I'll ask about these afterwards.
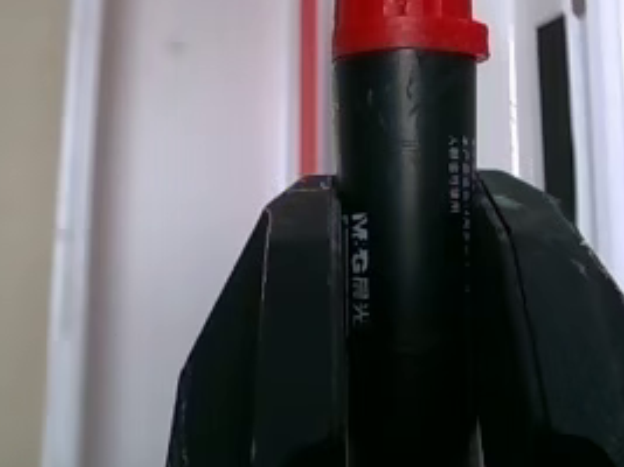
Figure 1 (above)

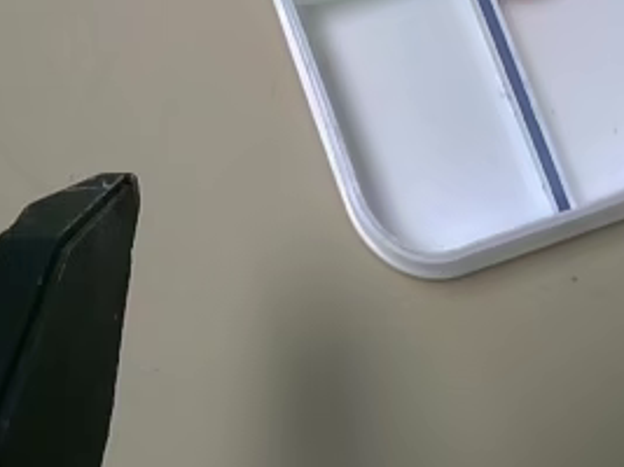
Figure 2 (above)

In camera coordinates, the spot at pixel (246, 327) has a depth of 18.1 cm.
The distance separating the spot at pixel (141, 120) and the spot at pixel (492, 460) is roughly 9.6 cm.
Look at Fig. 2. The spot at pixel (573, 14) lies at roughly 17.8 cm from the camera.
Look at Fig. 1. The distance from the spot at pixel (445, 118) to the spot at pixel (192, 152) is 6.0 cm.
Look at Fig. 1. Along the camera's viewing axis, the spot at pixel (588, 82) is 16.5 cm out.
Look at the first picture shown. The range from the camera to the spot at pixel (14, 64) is 15.7 cm.
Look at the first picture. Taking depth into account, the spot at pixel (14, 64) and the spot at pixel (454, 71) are 8.3 cm apart.
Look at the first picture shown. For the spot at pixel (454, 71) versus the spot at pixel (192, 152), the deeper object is the spot at pixel (192, 152).
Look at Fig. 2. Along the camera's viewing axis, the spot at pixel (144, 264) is 18.5 cm out.
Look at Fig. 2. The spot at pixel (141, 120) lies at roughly 19.0 cm from the camera.
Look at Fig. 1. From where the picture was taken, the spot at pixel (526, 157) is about 16.9 cm away.
